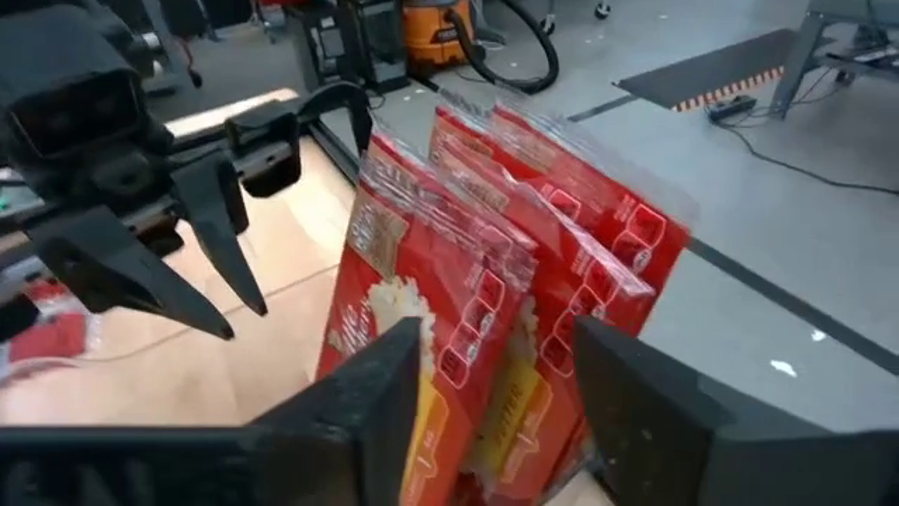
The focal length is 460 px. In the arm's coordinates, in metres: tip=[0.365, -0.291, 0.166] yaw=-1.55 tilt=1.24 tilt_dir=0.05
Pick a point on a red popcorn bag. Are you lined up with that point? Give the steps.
Red popcorn bag: at (628, 208)
Where the gripper would land if lowered straight down: (501, 491)
Offset right in the picture ≈ 0.047 m
Offset up in the picture ≈ 0.052 m
Picture right, in the arm's axes = (cos(yaw), sin(yaw)) = (cos(-1.55), sin(-1.55)) = (0.021, -1.000)
Picture up, in the arm's axes = (-sin(yaw), cos(yaw)) = (1.000, 0.021)
Move = offset right × picture right + offset up × picture up = 0.047 × (0.021, -1.000) + 0.052 × (1.000, 0.021) = (0.053, -0.046) m
New position = tip + move = (0.365, -0.291) + (0.053, -0.046) = (0.418, -0.337) m
Distance to move = √(0.053² + (-0.046)²) = 0.070 m
Lined up (within 0.02 m)? 0.070 ≥ 0.02, so no
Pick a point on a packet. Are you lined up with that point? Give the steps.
Packet: at (436, 266)
Where the gripper would land if lowered straight down: (501, 491)
Offset right in the picture ≈ -0.019 m
Offset up in the picture ≈ 0.057 m
Picture right, in the arm's axes = (cos(yaw), sin(yaw)) = (cos(-1.55), sin(-1.55)) = (0.021, -1.000)
Picture up, in the arm's axes = (-sin(yaw), cos(yaw)) = (1.000, 0.021)
Move = offset right × picture right + offset up × picture up = -0.019 × (0.021, -1.000) + 0.057 × (1.000, 0.021) = (0.057, 0.020) m
New position = tip + move = (0.365, -0.291) + (0.057, 0.020) = (0.422, -0.271) m
Distance to move = √(0.057² + 0.020²) = 0.060 m
Lined up (within 0.02 m)? 0.060 ≥ 0.02, so no
